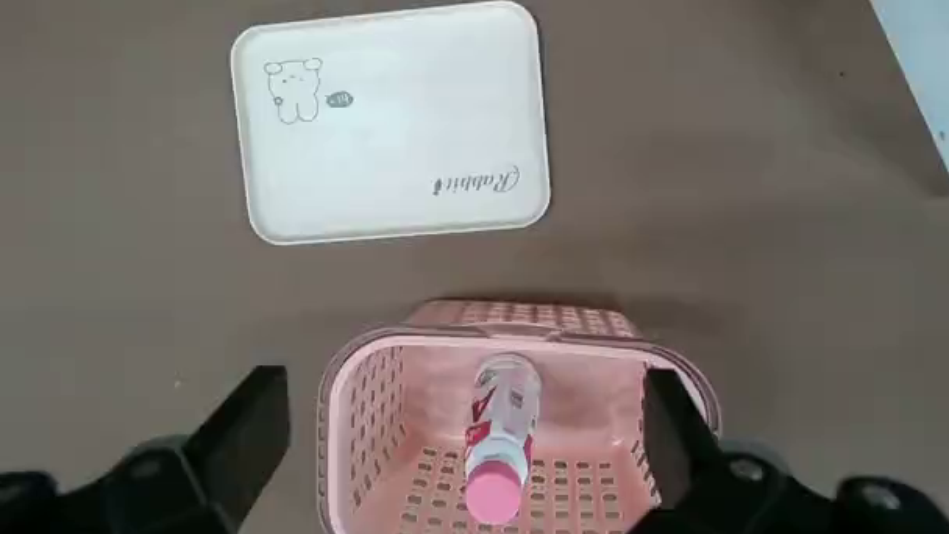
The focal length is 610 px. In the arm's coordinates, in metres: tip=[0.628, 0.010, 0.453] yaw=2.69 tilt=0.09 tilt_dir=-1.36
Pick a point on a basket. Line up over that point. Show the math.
Basket: at (375, 452)
Going straight down, the gripper lands at: (526, 205)
Offset right in the picture ≈ -0.133 m
Offset up in the picture ≈ -0.214 m
Picture right, in the arm's axes = (cos(yaw), sin(yaw)) = (cos(2.69), sin(2.69)) = (-0.900, 0.436)
Picture up, in the arm's axes = (-sin(yaw), cos(yaw)) = (-0.436, -0.900)
Move = offset right × picture right + offset up × picture up = -0.133 × (-0.900, 0.436) + (-0.214) × (-0.436, -0.900) = (0.213, 0.135) m
Goal = tip + move = (0.628, 0.010) + (0.213, 0.135) = (0.841, 0.145) m
Length of the move = √(0.213² + 0.135²) = 0.252 m
Lined up before moving (within 0.02 m)? 0.252 ≥ 0.02, so no
